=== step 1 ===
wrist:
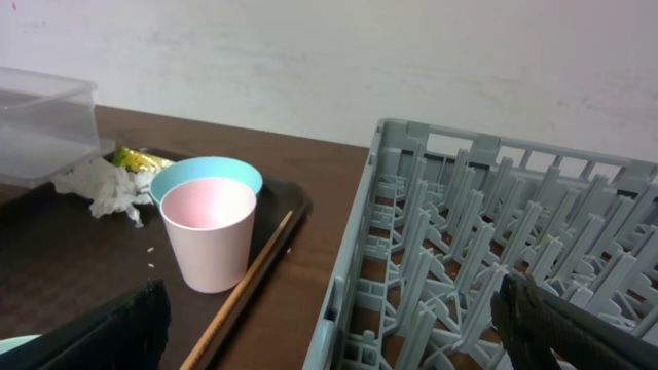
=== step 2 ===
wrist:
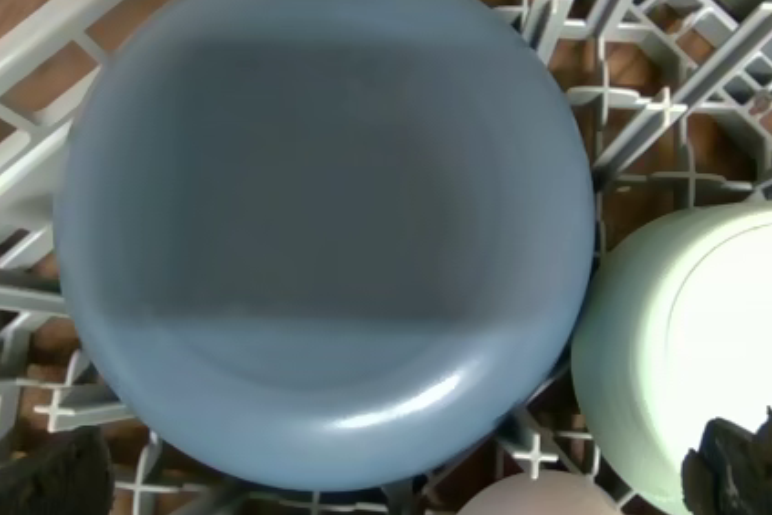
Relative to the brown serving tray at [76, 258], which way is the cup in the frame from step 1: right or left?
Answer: right
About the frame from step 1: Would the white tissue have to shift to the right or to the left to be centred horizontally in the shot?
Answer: right
